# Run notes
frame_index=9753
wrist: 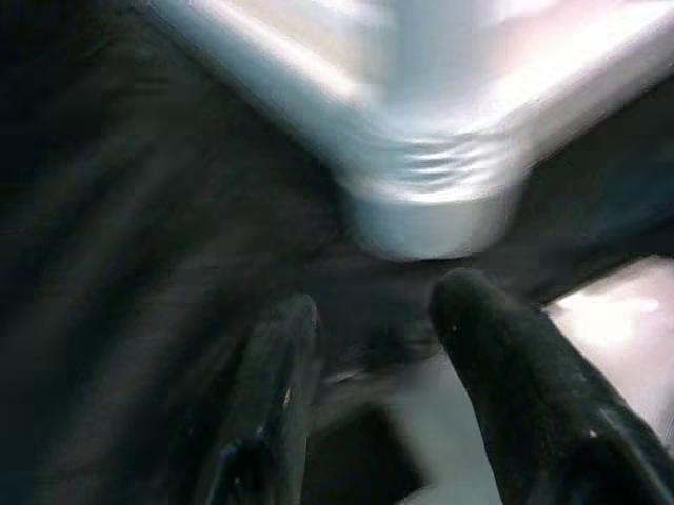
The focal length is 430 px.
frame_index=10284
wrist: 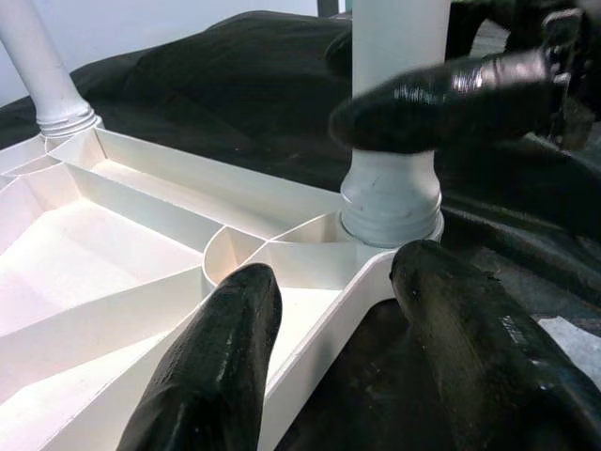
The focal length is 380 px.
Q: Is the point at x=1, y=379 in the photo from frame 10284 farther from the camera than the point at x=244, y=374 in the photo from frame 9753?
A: Yes.
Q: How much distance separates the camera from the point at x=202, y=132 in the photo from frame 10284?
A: 35.9 centimeters.
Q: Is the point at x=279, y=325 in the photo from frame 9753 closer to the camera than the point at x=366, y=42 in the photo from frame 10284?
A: Yes.
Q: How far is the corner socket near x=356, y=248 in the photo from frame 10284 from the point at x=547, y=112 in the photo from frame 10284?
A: 9.3 centimeters.
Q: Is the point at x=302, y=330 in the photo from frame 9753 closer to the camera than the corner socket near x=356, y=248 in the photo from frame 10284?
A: Yes.
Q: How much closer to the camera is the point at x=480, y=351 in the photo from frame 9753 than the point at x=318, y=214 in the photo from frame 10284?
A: 13.5 centimeters.
